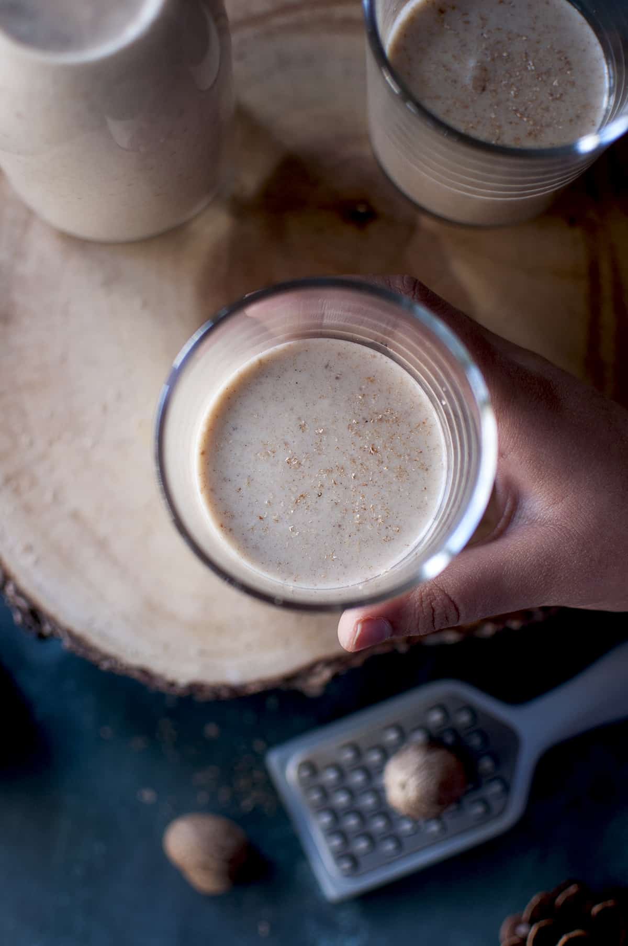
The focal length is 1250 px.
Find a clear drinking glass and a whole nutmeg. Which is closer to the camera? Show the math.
Clear drinking glass: pixel (346, 324), depth ≈ 31.6 cm
Whole nutmeg: pixel (206, 850), depth ≈ 41.2 cm
Depths: 31.6 < 41.2
Closer: clear drinking glass
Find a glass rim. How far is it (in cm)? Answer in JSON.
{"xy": [458, 526], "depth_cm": 28.1}
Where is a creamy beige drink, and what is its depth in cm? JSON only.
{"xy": [321, 463], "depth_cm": 31.2}
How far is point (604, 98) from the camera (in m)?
0.34
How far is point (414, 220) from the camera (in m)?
0.35
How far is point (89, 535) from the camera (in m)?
0.35
